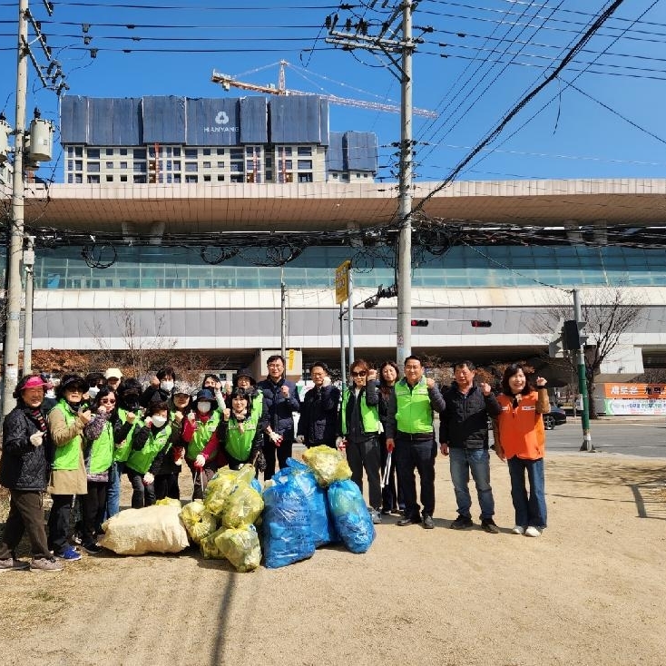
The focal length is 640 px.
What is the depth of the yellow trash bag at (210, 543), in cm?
571.1
